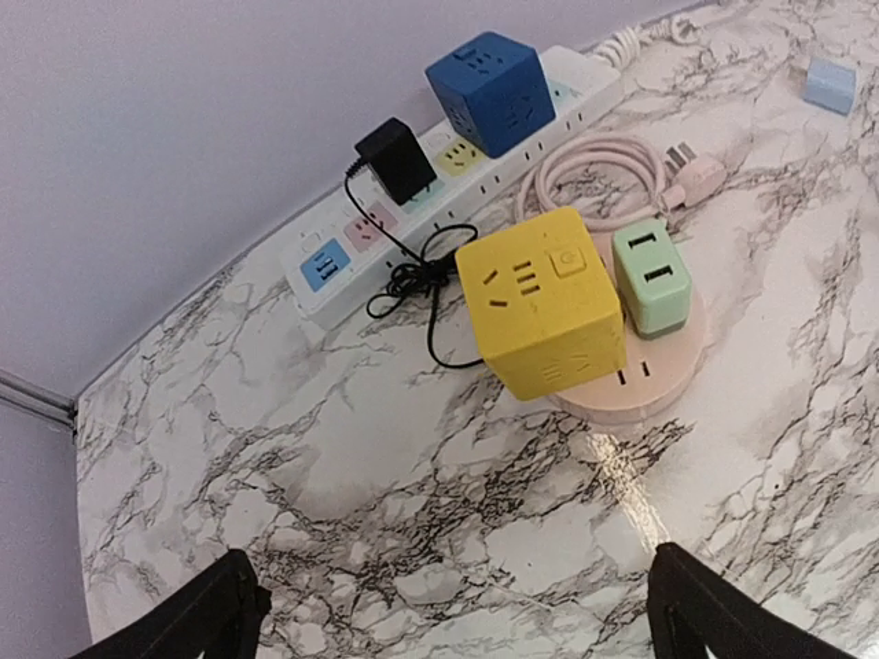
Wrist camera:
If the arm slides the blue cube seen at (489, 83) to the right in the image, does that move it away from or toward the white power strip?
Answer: away from
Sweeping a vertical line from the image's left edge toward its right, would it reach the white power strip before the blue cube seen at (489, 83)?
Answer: yes
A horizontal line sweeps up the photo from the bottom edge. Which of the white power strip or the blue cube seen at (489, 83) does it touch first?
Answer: the white power strip
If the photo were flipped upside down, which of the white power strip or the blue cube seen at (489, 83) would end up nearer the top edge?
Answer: the white power strip
